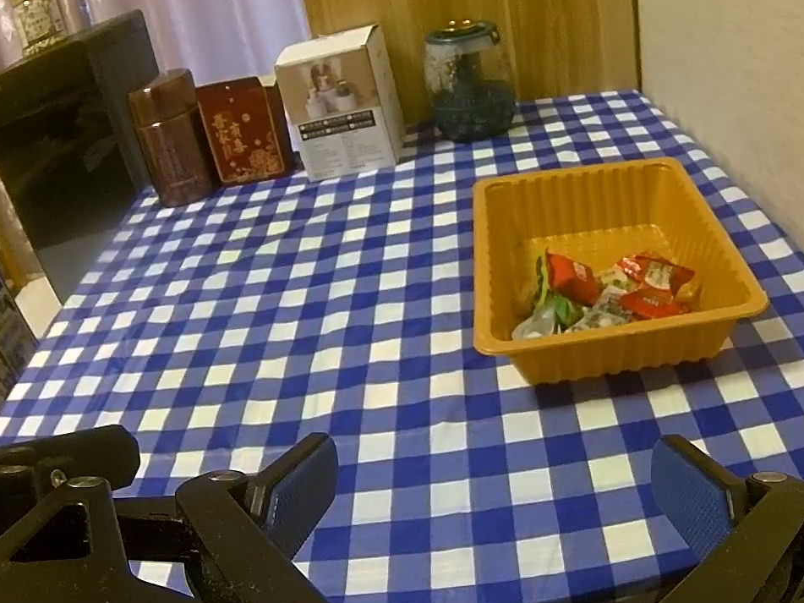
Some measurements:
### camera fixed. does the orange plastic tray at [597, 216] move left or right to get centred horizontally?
left

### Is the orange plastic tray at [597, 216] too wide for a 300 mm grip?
no

